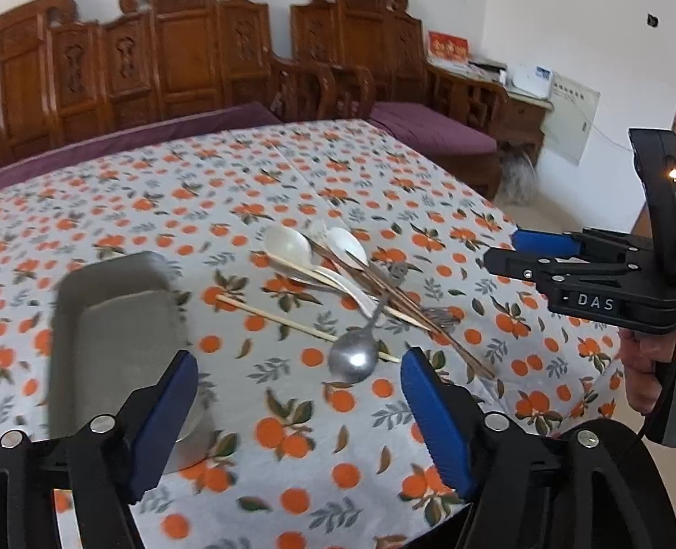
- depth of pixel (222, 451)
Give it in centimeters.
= 23.0
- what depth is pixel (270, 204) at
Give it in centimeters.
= 49.8
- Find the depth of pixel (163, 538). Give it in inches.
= 6.6
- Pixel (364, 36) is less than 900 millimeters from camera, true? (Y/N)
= N
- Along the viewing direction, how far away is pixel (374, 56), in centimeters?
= 139.2
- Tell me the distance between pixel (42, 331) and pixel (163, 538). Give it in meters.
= 0.262
